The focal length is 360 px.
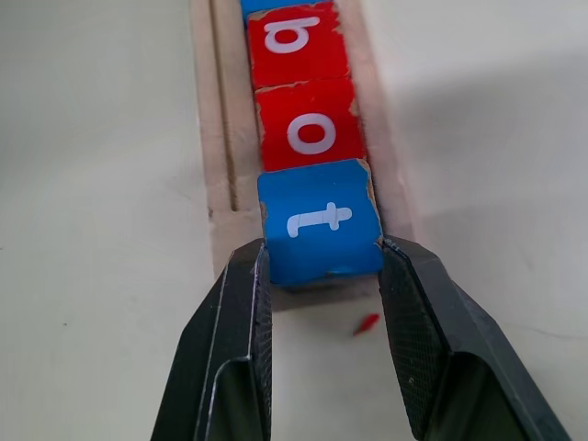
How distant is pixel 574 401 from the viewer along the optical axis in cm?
9.5

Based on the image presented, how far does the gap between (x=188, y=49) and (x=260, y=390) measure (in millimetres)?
113

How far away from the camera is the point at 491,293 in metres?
0.103

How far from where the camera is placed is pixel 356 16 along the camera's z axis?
0.123m

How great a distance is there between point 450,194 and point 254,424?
83 millimetres

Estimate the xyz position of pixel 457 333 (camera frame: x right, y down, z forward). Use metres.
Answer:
(0.028, 0.019, 0.060)

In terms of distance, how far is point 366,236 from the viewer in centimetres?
9.2

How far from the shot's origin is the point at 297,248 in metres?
0.092

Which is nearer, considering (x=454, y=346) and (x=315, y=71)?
(x=454, y=346)

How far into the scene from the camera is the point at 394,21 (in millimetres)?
124

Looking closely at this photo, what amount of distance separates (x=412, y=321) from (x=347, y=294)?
0.107 feet

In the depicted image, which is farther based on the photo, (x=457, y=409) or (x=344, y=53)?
(x=344, y=53)

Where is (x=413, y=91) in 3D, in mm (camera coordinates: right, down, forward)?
(40, -42, 118)

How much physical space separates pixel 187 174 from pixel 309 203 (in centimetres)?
4.4

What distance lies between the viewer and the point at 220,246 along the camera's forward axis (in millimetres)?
109

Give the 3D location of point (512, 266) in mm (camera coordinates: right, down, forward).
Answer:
(64, 13, 104)

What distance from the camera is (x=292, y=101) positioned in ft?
0.361

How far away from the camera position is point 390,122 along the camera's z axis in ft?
0.373

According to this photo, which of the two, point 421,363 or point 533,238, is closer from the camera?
point 421,363

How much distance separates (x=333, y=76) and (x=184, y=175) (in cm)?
5.6

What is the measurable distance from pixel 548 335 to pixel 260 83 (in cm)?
11.0
